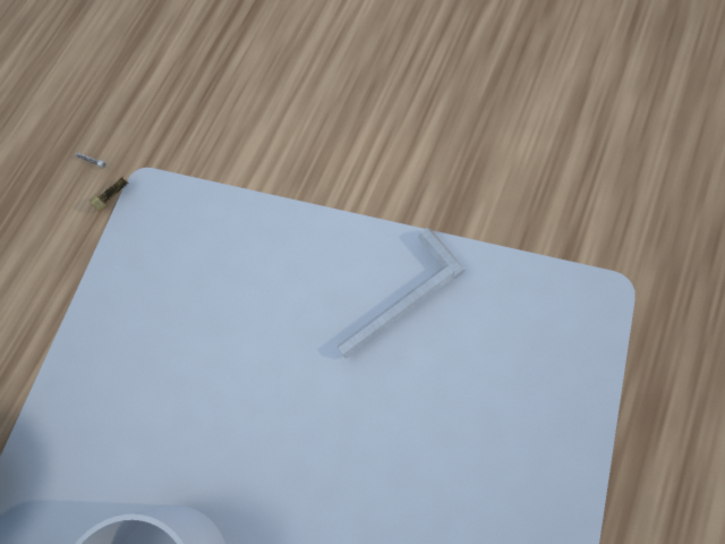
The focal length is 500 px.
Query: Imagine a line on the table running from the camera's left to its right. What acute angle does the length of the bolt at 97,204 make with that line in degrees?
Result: 44
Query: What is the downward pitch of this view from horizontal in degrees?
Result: 71
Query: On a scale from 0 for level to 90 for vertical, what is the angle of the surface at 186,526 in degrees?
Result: 87
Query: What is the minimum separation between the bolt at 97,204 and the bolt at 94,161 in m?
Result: 0.017
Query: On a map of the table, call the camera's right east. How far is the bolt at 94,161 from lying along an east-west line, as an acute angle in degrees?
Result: 24
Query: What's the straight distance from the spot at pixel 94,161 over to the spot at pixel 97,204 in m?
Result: 0.034
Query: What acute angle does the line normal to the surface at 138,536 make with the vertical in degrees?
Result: 1
